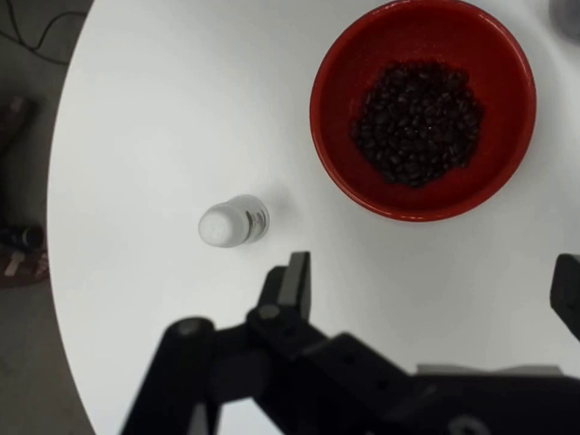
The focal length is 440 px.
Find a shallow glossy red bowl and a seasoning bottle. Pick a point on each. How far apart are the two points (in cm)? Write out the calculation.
Shallow glossy red bowl: at (441, 31), depth ≈ 34.1 cm
Seasoning bottle: at (234, 221), depth ≈ 32.3 cm
Gap in the image plane ≈ 21.3 cm
Depth gap = 34.1 − 32.3 = 1.8 cm
Total distance = √(gap in the image plane² + depth gap²) = √(21.3² + 1.8²) = 21.4 cm
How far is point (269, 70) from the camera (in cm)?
39.6
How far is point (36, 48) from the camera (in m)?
1.251
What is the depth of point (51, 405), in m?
1.298
